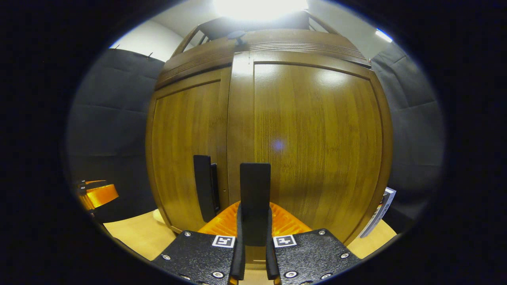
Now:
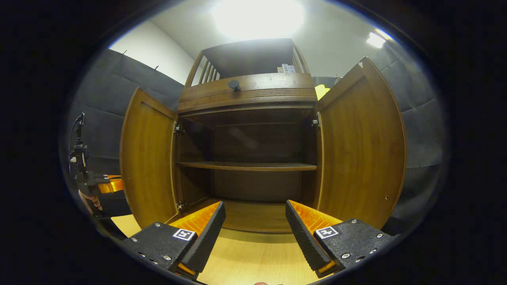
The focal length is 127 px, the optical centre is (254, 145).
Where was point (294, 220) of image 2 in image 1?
on the gripper
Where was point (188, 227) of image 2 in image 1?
on the gripper
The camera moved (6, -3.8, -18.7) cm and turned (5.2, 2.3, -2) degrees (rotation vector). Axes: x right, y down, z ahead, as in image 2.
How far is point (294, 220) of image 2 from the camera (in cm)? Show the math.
Match in image 1: it moves with the camera, so can't triangulate
Depth ≈ 10.1 cm
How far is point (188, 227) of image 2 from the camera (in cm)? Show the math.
Match in image 1: it moves with the camera, so can't triangulate
Depth ≈ 7.5 cm
